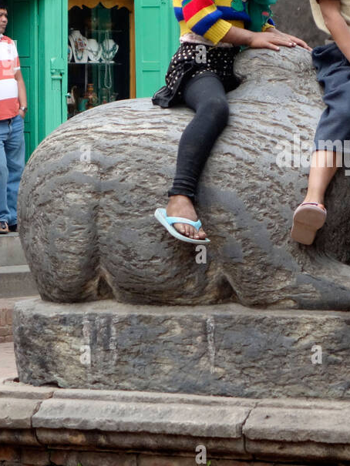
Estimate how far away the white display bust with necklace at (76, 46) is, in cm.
1487.5
